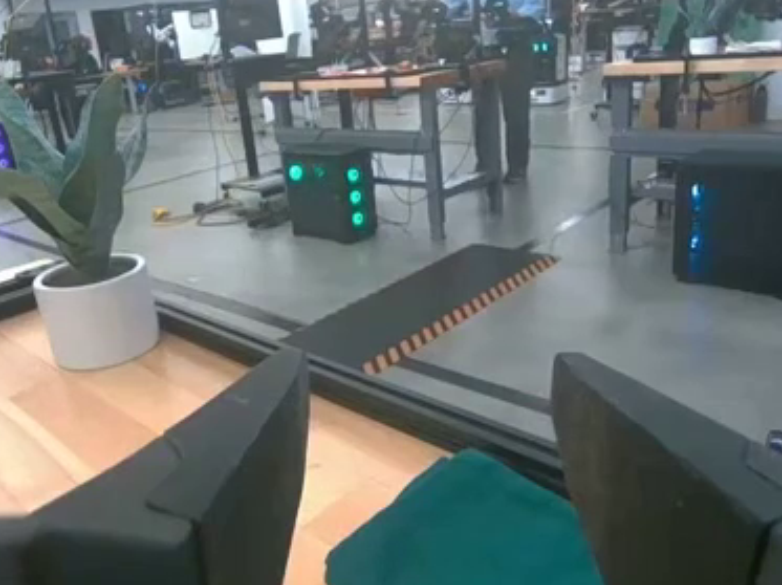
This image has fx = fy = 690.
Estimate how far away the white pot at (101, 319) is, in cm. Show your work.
Physical size ≈ 9.0 cm
Edges: (45, 324), (154, 300)
Size in pixels = √((154 − 45)² + (324 − 300)²) = 112 px
Distance = focal length × physical size / size in pixels = 690 × 9.0 / 112 = 55.4 cm
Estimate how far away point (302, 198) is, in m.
3.99
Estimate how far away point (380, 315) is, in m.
2.85
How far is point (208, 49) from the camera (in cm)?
498.5
